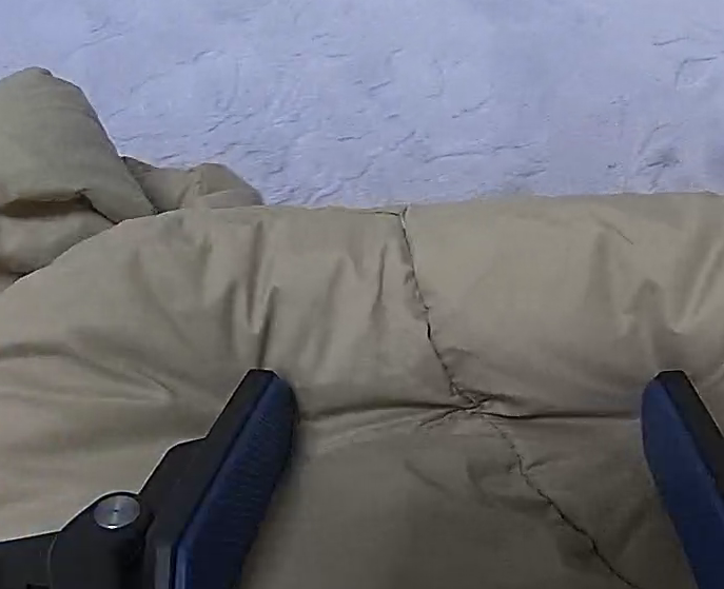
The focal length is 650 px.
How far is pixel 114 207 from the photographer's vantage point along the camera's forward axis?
0.161 meters

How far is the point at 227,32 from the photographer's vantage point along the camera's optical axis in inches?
9.62

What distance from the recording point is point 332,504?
120 millimetres

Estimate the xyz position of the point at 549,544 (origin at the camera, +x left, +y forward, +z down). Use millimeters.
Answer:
(-34, 117, 49)

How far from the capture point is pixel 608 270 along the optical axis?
13.2cm

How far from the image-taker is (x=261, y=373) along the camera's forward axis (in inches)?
4.84

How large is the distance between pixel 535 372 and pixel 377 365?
3.2 cm

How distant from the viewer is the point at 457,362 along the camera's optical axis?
0.132 m

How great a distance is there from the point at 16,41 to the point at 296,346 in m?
0.224

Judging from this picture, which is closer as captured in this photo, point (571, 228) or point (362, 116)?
point (571, 228)

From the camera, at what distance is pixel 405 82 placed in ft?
0.751

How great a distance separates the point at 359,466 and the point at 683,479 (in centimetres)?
6.1

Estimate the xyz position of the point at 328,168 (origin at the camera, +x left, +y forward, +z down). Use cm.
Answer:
(1.2, 22.1, -4.3)

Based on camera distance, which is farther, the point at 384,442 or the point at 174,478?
the point at 384,442

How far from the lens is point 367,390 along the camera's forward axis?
0.133 meters

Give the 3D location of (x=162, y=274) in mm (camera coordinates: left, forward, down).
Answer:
(45, 141, -4)

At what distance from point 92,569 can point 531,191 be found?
180 mm

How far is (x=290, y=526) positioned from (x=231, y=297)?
0.167ft

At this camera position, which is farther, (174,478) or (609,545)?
(609,545)

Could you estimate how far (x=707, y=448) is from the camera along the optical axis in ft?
0.289

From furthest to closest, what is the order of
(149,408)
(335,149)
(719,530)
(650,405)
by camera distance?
(335,149) > (149,408) > (650,405) > (719,530)

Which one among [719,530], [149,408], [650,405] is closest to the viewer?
[719,530]

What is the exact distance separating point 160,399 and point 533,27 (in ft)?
0.627
